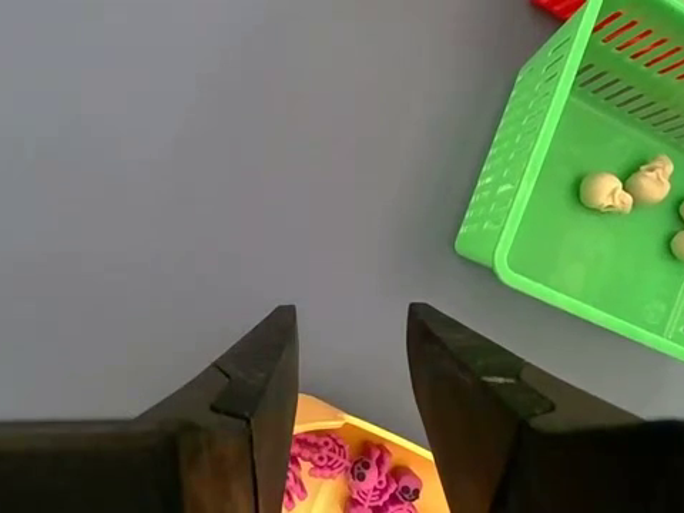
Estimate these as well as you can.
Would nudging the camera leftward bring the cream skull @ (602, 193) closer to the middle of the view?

No.

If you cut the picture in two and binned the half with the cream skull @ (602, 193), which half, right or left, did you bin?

Right.

